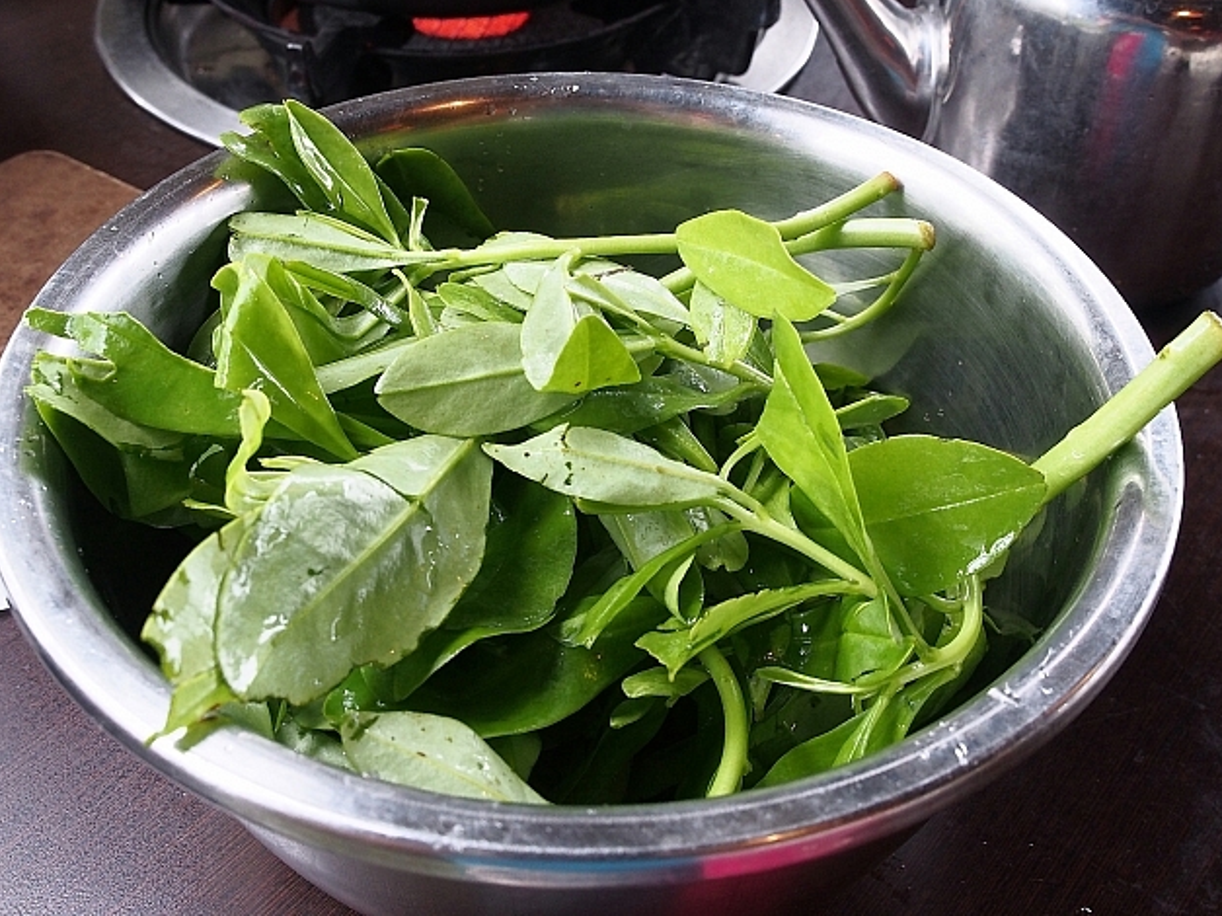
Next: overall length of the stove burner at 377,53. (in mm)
The longest visible dimension of the stove burner at 377,53 is 278 millimeters.

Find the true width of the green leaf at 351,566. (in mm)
The physical width of the green leaf at 351,566 comes out to 39 millimeters.

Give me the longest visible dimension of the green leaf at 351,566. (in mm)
The true length of the green leaf at 351,566, not its pixel size, is 62 millimeters.

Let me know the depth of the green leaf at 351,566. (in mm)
The green leaf at 351,566 is at a depth of 350 millimeters.

